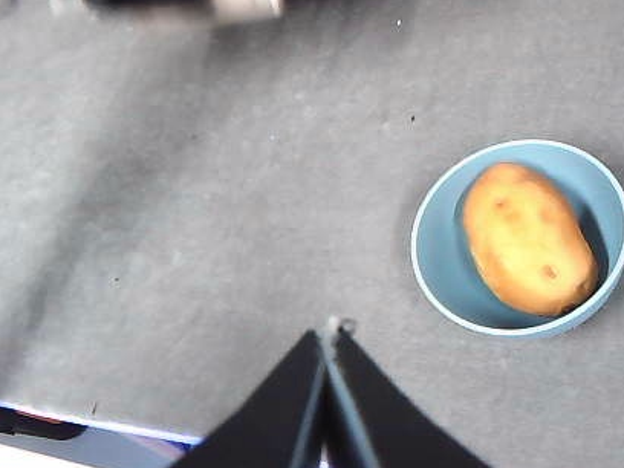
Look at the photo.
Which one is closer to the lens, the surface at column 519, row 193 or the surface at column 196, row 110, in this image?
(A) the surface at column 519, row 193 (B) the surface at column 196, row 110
(A)
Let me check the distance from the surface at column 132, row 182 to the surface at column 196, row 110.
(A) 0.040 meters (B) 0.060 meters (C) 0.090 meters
(C)
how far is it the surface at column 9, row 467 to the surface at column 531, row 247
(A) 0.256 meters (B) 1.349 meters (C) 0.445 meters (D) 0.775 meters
(C)
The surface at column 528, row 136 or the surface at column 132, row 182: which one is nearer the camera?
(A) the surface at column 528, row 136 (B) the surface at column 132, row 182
(A)
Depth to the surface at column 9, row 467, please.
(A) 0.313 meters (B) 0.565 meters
(B)
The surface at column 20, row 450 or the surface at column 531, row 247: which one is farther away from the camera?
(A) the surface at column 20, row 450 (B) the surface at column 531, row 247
(A)
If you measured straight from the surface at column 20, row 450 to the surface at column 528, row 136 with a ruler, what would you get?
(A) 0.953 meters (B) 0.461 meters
(B)
